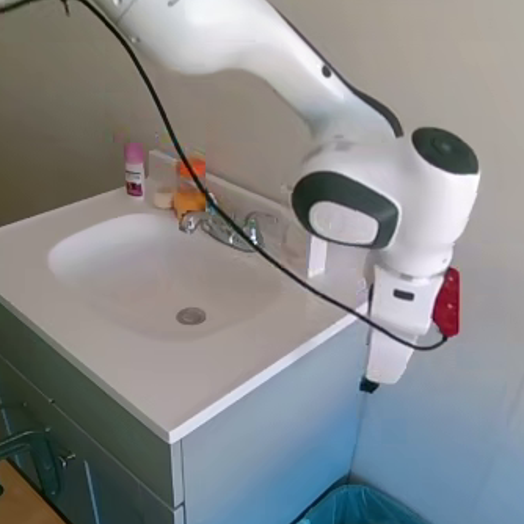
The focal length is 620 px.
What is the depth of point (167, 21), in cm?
50.2
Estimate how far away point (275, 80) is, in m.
0.641
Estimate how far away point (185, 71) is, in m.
0.548
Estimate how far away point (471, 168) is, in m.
0.564
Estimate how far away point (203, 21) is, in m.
0.505
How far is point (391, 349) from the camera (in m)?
0.652
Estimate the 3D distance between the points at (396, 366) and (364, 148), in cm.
23.1
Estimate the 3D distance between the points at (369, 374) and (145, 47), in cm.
39.8
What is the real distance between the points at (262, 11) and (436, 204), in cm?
23.7
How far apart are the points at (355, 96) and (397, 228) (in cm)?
17.1
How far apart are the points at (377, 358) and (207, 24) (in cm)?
36.7
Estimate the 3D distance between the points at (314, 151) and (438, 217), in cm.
14.5
